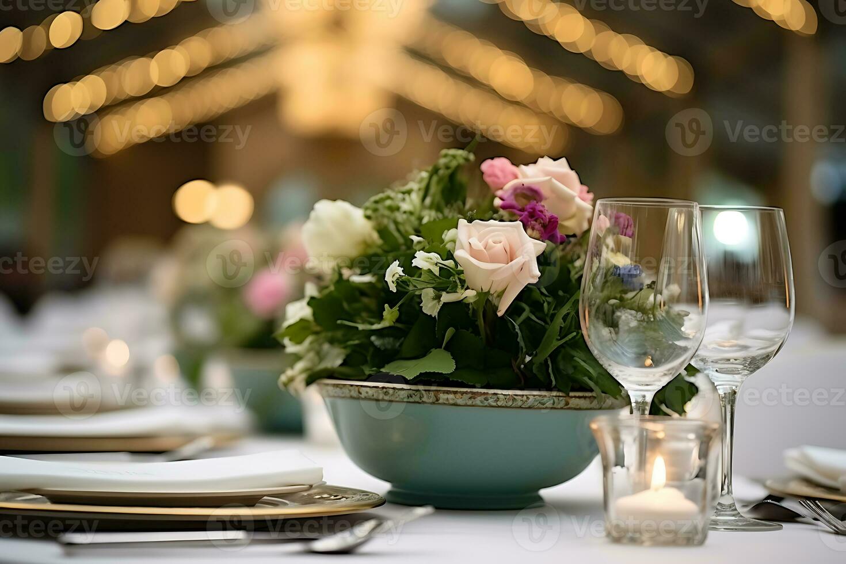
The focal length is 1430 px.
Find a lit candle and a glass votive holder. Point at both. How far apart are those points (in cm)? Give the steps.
Lit candle: at (656, 502), depth ~ 76.1 cm
Glass votive holder: at (658, 479), depth ~ 75.4 cm
Difference in the image plane ~ 1.4 cm
Depth difference = 76.1 - 75.4 = 0.7 cm
Total distance = sqrt(difference in the image plane**2 + depth difference**2) = sqrt(1.4**2 + 0.7**2) = 1.6 cm
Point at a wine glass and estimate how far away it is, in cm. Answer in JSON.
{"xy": [742, 317], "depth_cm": 86.5}
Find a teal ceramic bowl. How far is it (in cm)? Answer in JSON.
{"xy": [464, 441], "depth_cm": 88.7}
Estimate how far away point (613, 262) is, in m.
0.796
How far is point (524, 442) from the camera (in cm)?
88.8
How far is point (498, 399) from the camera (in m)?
0.870
